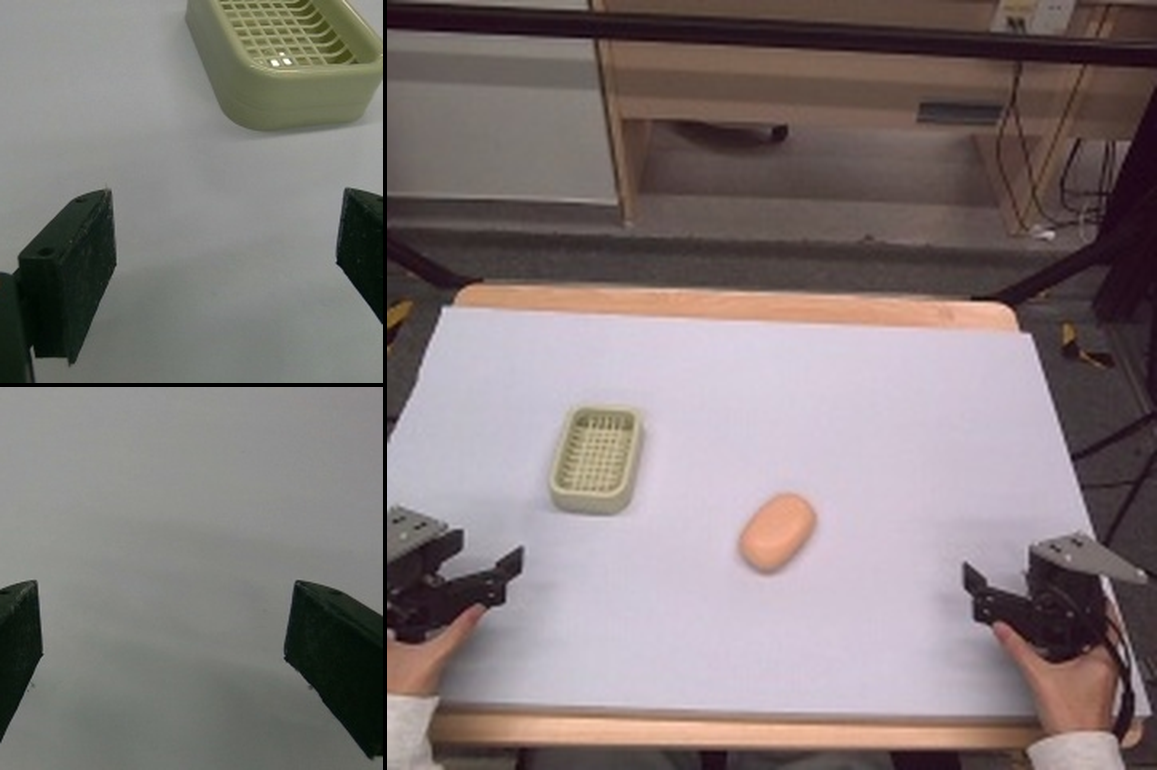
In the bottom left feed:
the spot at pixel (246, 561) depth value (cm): 15.8
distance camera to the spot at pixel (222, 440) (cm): 21.1
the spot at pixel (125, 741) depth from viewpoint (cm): 10.9
